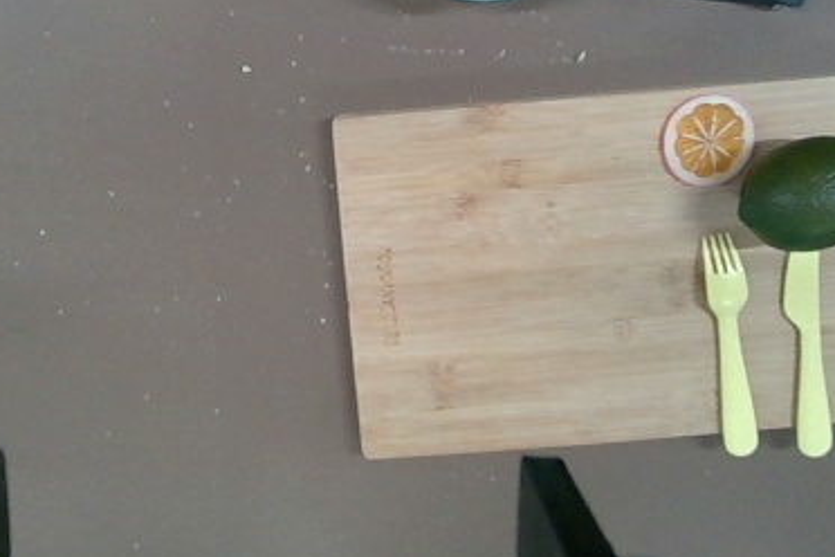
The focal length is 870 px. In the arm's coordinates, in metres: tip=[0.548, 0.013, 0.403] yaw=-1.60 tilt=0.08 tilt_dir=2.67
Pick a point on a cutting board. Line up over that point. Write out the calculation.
Cutting board: at (526, 268)
Where the gripper would land: (326, 136)
Error right in the image ≈ 0.128 m
Error up in the image ≈ -0.085 m
Image right, in the arm's axes = (cos(yaw), sin(yaw)) = (cos(-1.60), sin(-1.60)) = (-0.029, -1.000)
Image up, in the arm's axes = (-sin(yaw), cos(yaw)) = (1.000, -0.029)
Move = error right × image right + error up × image up = 0.128 × (-0.029, -1.000) + (-0.085) × (1.000, -0.029) = (-0.089, -0.126) m
Target = tip + move = (0.548, 0.013) + (-0.089, -0.126) = (0.459, -0.113) m
Distance to move = √((-0.089)² + (-0.126)²) = 0.154 m
Lined up before the move (within 0.02 m)? 0.154 ≥ 0.02, so no
